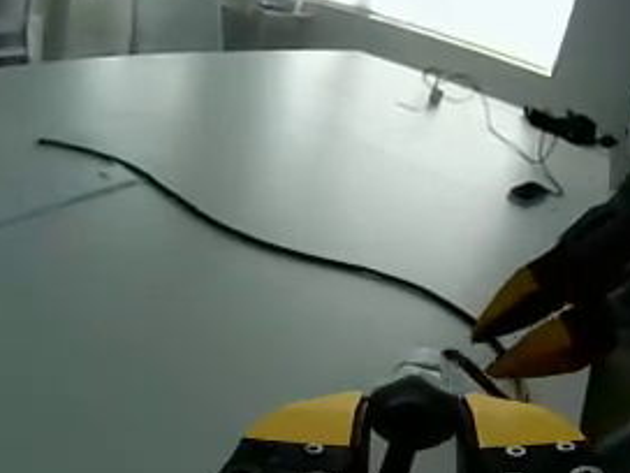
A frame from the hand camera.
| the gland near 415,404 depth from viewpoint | 4in |
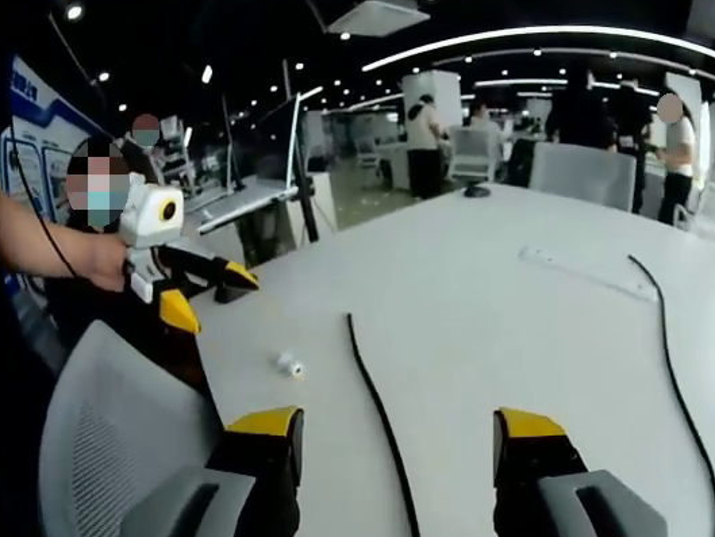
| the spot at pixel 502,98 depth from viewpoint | 105in |
